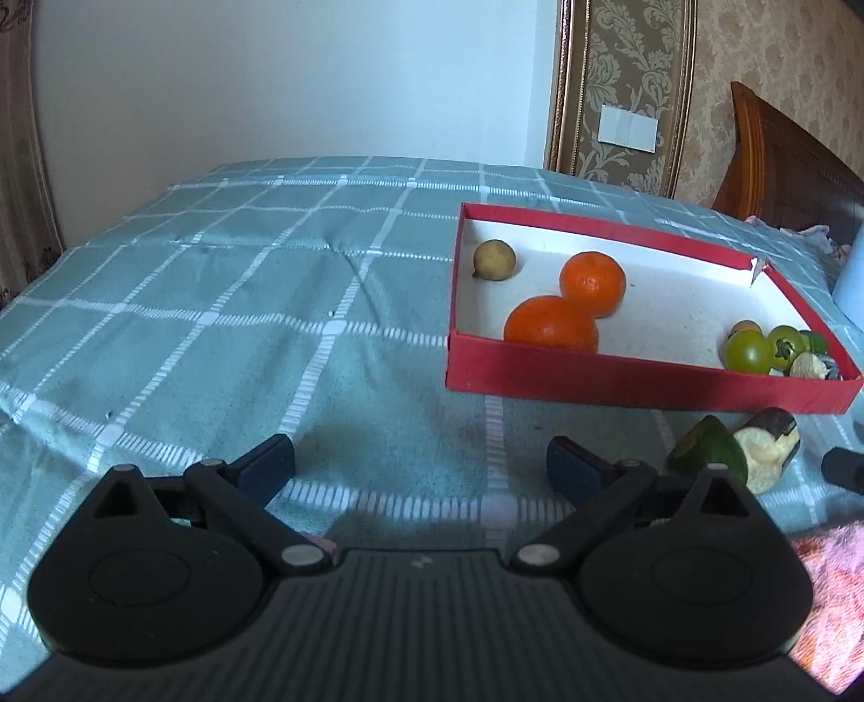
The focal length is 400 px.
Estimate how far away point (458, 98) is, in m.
0.760
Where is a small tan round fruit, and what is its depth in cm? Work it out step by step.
Location: (493, 257)
Endpoints: (473, 260), (515, 260)
Apparent size = 515 - 473 = 42 px
Actual size ~ 2.9 cm
Depth = focal length * actual size / apparent size = 400 * 2.9 / 42 = 27.6 cm
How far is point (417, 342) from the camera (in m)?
0.222
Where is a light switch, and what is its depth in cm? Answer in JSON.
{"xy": [622, 127], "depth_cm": 74.9}
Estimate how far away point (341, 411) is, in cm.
17.7
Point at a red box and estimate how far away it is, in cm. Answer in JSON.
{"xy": [697, 288], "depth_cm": 29.5}
